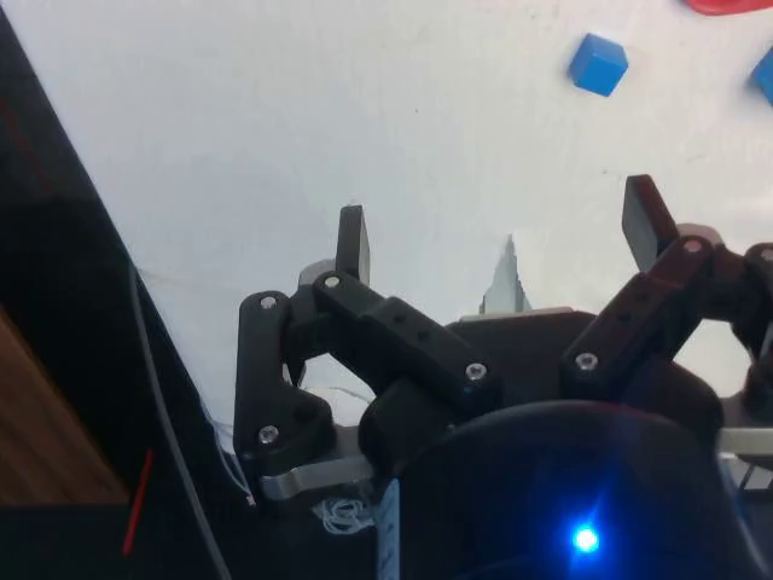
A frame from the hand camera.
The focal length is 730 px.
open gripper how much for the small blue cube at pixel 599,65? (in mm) ~37 mm
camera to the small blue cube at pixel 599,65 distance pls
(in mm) ~531 mm
